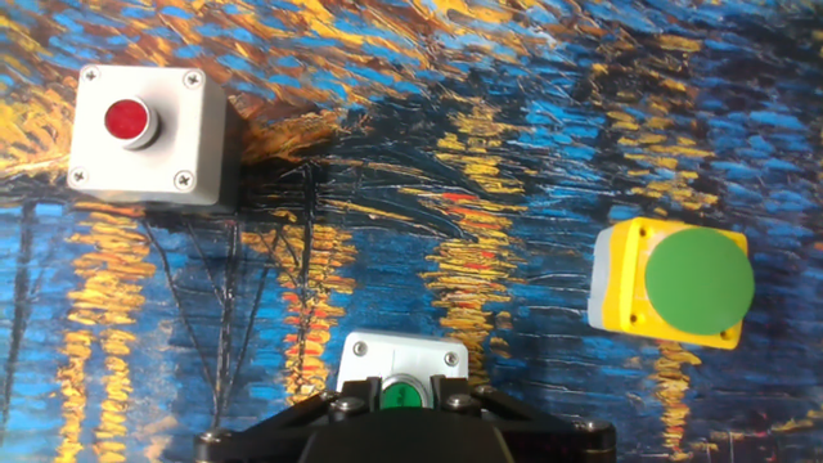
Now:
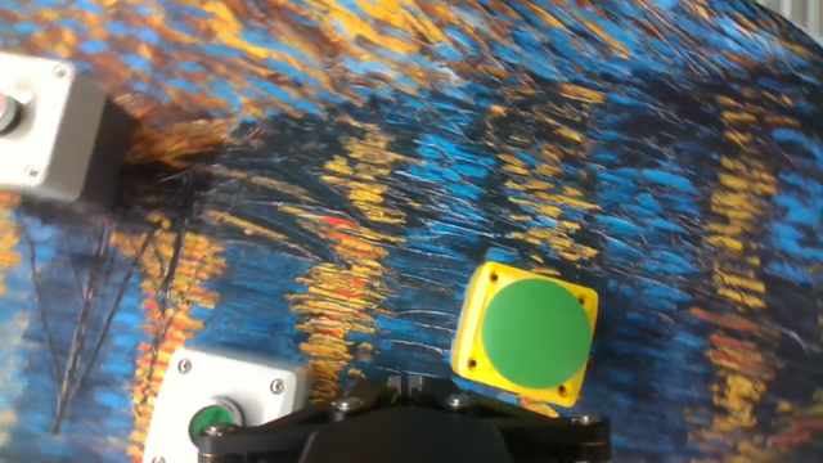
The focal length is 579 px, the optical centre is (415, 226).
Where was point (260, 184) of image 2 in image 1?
[377, 169]
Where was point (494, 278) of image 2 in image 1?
[643, 233]
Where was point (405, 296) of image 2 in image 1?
[535, 262]
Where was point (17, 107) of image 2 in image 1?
[158, 118]
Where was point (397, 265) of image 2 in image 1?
[523, 233]
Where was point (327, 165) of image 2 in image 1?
[439, 143]
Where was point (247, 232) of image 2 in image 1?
[372, 216]
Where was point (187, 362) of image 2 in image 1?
[361, 344]
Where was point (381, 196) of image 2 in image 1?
[496, 167]
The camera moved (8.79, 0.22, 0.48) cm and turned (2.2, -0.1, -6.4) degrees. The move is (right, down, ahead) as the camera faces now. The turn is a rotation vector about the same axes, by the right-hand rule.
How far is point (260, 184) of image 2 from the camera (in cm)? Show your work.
In image 1: (377, 169)
Lens distortion: small
Corrected for the turn = (377, 169) rotated by (-2.2, 0.1, 6.4) degrees = (383, 188)
Parallax in x = 383 − 260 = 123 px
Pixels from centre = 383 − 415 = -32 px
Depth = (focal length × move right − pixels from centre × move ahead) / parallax = (579 × 8.79 − (-32) × 0.48) / 123 = (5089.41 − (-15.36)) / 123 = 5104.77 / 123 = 41.5 cm
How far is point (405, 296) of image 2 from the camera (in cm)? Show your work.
In image 1: (535, 262)
Lens distortion: small
Corrected for the turn = (535, 262) rotated by (-2.2, 0.1, 6.4) degrees = (530, 298)
Parallax in x = 530 − 405 = 125 px
Pixels from centre = 530 − 415 = 115 px
Depth = (focal length × move right − pixels from centre × move ahead) / parallax = (579 × 8.79 − 115 × 0.48) / 125 = (5089.41 − 55.2) / 125 = 5034.21 / 125 = 40.3 cm
